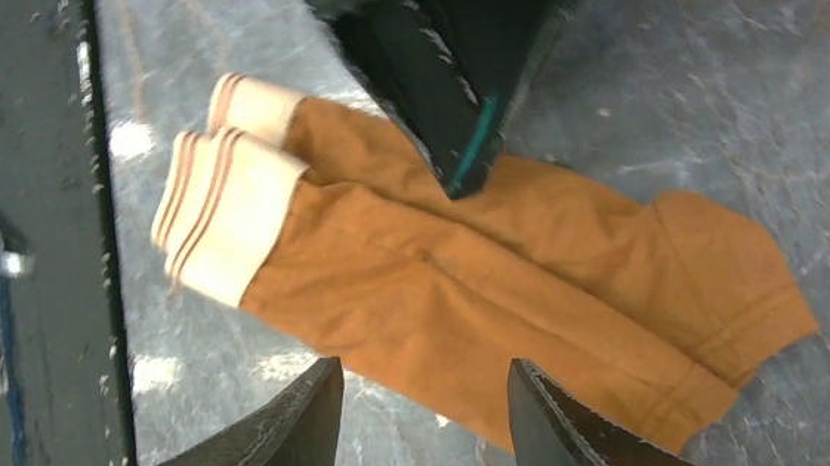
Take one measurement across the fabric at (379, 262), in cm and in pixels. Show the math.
Real size ≈ 23.0 cm
Edges: (162, 206), (759, 362)
Size in pixels = √((759 − 162)² + (362 − 206)²) = 617 px
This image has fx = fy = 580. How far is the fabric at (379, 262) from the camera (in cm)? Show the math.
Distance from the camera = focal length × real size ÷ size in pixels = 580 × 23.0 ÷ 617 = 21.6 cm
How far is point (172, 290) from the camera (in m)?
0.263
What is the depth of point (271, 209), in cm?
21.9
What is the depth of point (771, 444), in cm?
21.5
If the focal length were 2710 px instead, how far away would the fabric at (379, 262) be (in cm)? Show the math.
Distance from the camera = focal length × real size ÷ size in pixels = 2710 × 23.0 ÷ 617 = 101.0 cm
